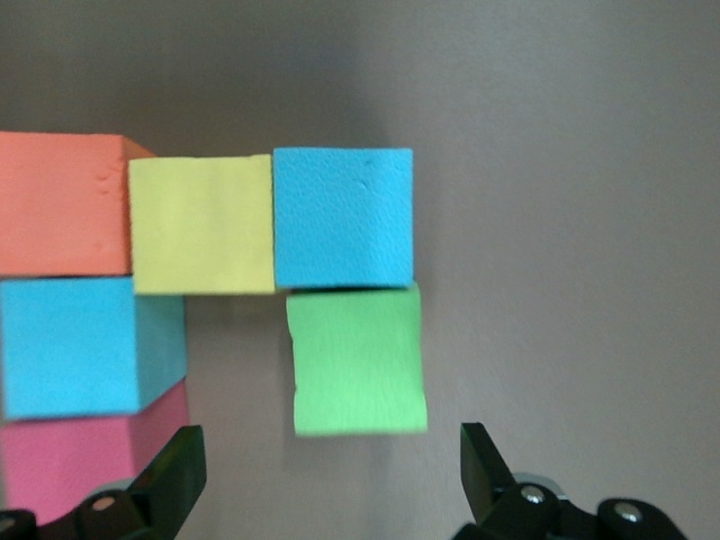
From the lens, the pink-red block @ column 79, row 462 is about nineteen centimetres away.
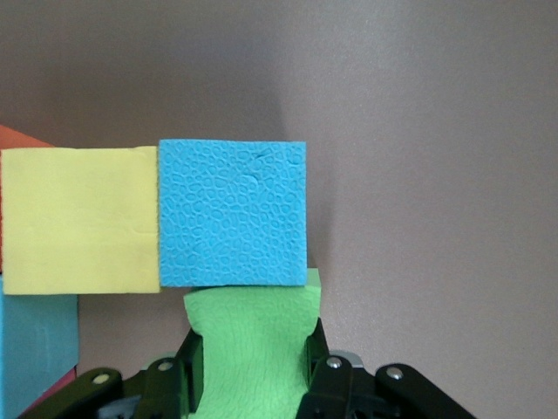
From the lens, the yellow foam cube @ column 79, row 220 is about thirteen centimetres away.
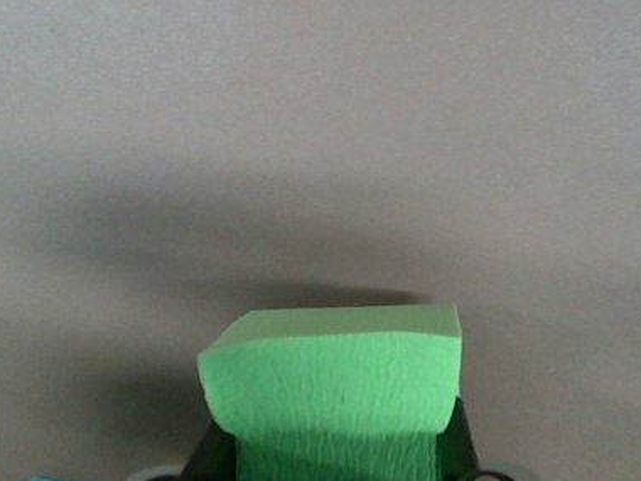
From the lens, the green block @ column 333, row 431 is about fourteen centimetres away.
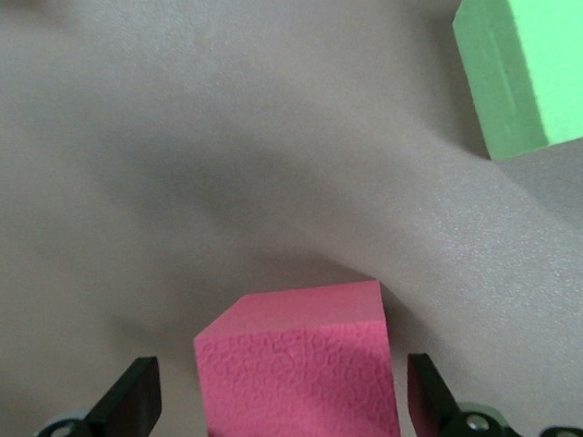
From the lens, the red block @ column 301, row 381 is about thirteen centimetres away.
